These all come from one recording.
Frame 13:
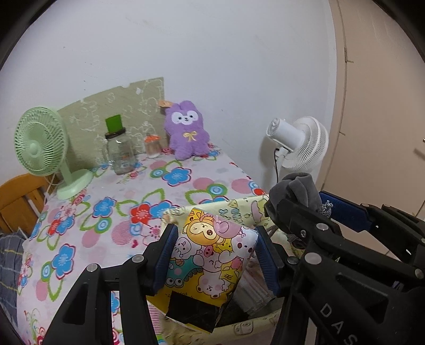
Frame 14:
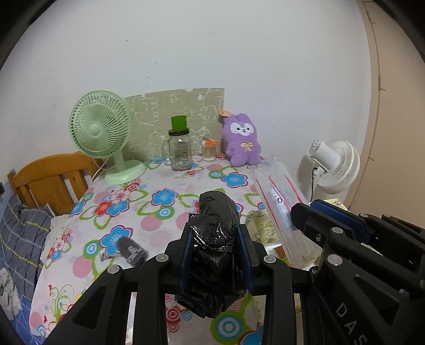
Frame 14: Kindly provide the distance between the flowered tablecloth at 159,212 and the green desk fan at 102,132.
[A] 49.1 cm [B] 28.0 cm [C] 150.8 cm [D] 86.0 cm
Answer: [B] 28.0 cm
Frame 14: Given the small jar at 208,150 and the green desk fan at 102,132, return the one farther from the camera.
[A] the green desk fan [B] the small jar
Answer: [B] the small jar
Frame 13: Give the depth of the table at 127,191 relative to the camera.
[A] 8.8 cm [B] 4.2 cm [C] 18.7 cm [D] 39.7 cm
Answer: [D] 39.7 cm
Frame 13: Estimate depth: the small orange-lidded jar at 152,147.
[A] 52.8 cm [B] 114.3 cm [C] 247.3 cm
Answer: [A] 52.8 cm
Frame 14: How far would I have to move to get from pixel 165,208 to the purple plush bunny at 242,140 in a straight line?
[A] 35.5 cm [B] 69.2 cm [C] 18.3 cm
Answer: [A] 35.5 cm
